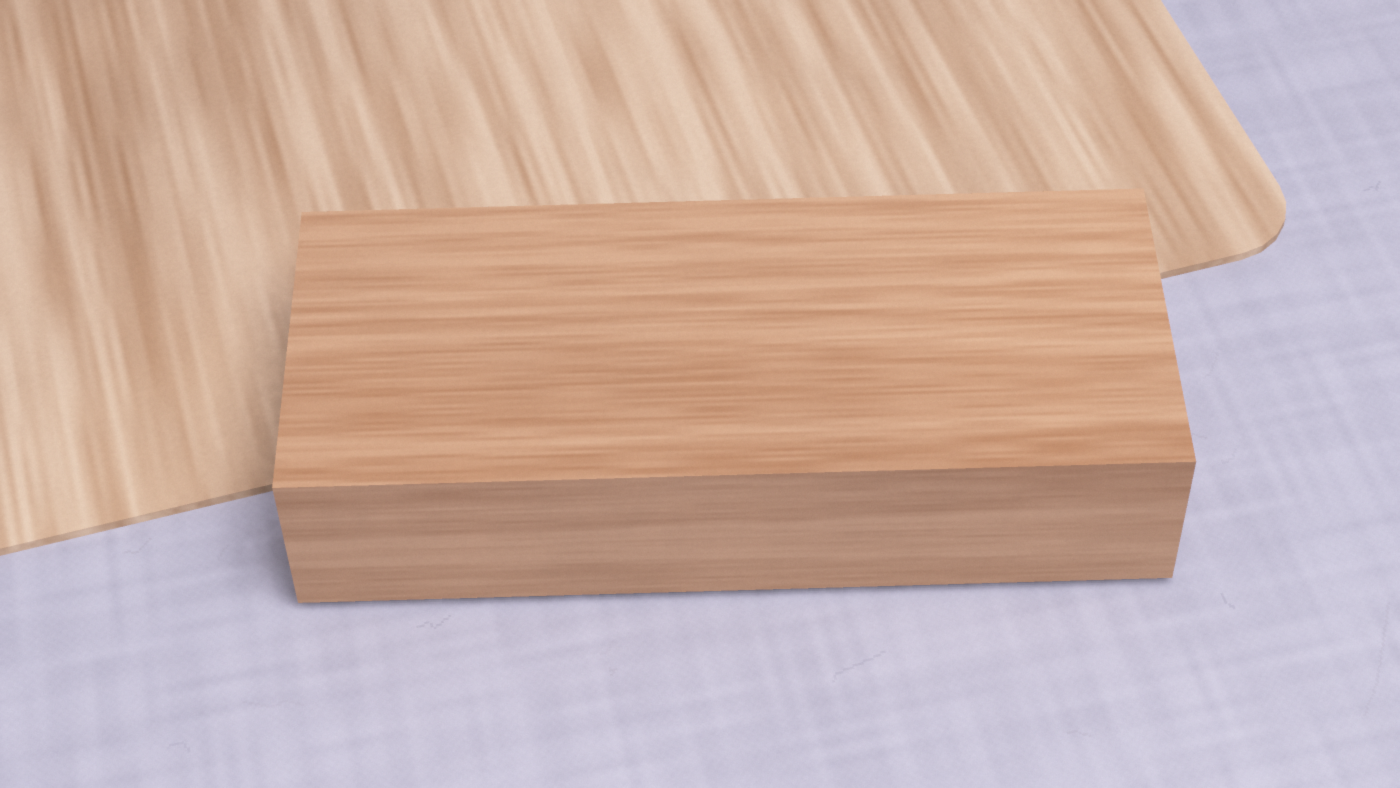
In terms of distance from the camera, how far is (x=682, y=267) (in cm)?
34.8

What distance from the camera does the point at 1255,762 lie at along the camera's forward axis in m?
0.326

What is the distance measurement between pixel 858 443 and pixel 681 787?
0.049 meters

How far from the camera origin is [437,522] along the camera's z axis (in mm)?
330

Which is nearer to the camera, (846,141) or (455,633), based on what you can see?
(455,633)

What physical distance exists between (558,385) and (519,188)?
0.066 m

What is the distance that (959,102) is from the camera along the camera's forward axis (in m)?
0.403

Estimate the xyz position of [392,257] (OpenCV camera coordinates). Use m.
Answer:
(-0.042, -0.018, 0.350)

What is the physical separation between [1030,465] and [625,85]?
114 mm

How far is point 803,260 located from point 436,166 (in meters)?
0.074

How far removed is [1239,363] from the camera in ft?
1.212

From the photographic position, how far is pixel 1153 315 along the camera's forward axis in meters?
0.341

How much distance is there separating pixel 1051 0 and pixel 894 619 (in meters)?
0.126

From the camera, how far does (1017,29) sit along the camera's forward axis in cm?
41.4

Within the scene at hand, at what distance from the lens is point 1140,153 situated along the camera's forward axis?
1.297ft

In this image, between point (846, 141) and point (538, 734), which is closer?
point (538, 734)

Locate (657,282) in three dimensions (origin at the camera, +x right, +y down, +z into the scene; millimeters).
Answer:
(-6, -15, 346)

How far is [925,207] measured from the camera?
1.162ft

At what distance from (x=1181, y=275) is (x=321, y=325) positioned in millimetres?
127

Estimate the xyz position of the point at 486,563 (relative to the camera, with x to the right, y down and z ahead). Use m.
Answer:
(-0.028, 0.022, 0.337)
